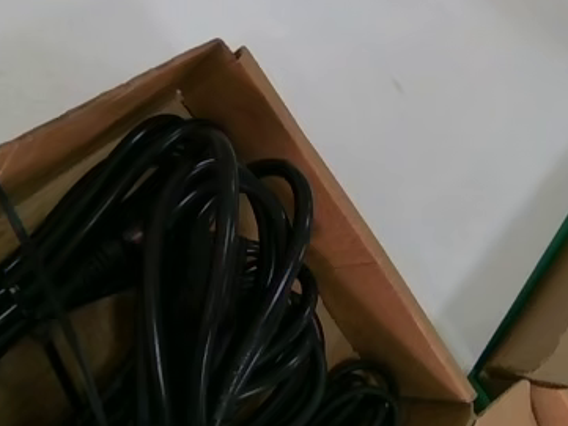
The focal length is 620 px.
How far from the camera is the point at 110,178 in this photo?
225mm

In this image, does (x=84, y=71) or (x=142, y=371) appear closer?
(x=142, y=371)

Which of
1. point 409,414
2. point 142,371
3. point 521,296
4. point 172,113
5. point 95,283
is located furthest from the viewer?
point 521,296

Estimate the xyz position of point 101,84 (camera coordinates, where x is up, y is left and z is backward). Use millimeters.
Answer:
(54, 76, -252)

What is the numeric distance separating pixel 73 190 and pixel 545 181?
1.009 ft

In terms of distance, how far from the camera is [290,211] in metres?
0.249

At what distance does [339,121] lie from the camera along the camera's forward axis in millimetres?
320

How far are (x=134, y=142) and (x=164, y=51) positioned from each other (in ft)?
0.190

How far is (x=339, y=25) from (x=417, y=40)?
0.058 m

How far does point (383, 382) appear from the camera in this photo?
28.4 cm

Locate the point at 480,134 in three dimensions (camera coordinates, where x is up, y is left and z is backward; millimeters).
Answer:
(48, -118, -380)

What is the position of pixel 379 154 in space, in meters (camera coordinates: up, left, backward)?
(0.031, -0.051, -0.333)

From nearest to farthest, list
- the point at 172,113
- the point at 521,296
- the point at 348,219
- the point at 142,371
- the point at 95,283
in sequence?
the point at 142,371 → the point at 95,283 → the point at 348,219 → the point at 172,113 → the point at 521,296

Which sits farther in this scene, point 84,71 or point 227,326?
point 84,71

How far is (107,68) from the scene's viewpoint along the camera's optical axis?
0.254 metres

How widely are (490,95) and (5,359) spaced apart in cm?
31.3

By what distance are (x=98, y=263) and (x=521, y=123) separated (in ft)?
0.970

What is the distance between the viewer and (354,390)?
269 mm

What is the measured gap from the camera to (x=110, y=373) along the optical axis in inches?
9.34

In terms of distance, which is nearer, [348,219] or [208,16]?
[348,219]

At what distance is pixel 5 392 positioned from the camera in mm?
215

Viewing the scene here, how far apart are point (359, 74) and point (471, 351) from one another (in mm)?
164

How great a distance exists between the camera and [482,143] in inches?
14.93
